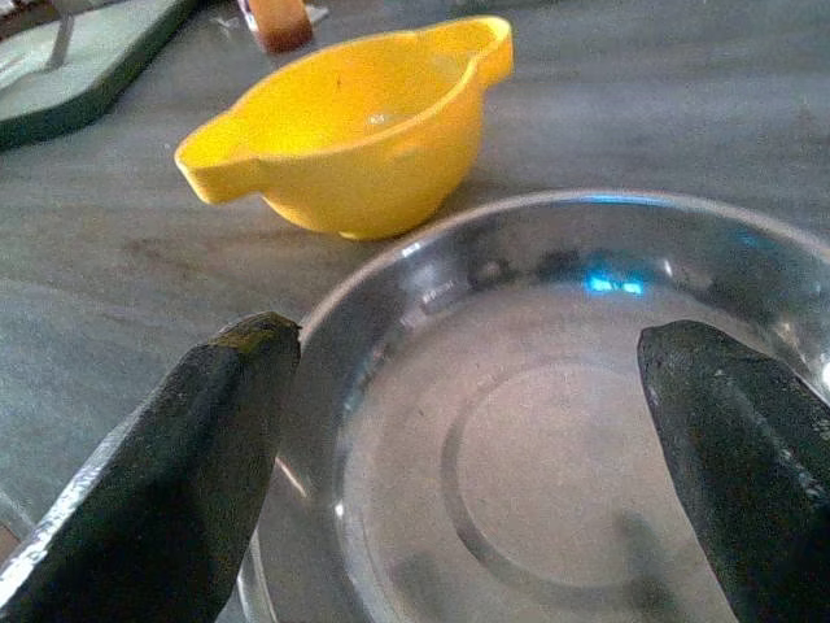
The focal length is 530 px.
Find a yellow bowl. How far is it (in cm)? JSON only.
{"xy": [353, 146], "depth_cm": 16.8}
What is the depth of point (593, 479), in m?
0.130
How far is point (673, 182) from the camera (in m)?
0.204
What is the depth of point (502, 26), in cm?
20.8
